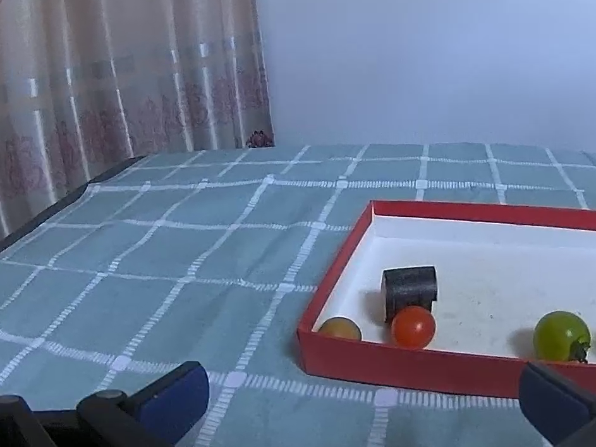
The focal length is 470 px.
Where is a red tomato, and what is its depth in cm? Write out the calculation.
Pixel: (414, 327)
Endpoints: (390, 327), (435, 327)
Span in the image = 435 − 390 = 45 px
True span ≈ 2.7 cm
Depth = focal length × true span ÷ span in the image = 470 × 2.7 ÷ 45 = 28.2 cm
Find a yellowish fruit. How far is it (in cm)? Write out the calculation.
Pixel: (340, 327)
Endpoints: (321, 323), (361, 332)
Span in the image = √((361 − 321)² + (332 − 323)²) = 41 px
True span ≈ 2.3 cm
Depth = focal length × true span ÷ span in the image = 470 × 2.3 ÷ 41 = 26.4 cm
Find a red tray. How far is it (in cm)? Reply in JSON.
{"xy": [441, 373], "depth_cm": 24.1}
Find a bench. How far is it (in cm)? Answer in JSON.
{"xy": [125, 282], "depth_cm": 37.2}
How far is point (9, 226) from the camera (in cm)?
78.1
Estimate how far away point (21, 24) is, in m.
0.66
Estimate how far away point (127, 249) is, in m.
0.43
